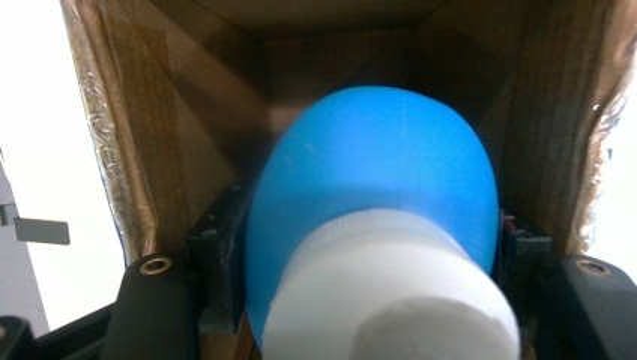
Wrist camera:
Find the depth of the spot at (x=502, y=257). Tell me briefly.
Depth: 7.9 centimeters.
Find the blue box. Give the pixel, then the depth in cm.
I can't see the blue box here.
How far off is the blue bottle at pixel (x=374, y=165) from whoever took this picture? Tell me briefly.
Approximately 6.8 centimeters.
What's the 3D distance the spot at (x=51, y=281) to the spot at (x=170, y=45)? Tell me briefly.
Approximately 32.8 centimeters.
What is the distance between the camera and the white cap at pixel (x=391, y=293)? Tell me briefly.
4.6 centimeters or so.
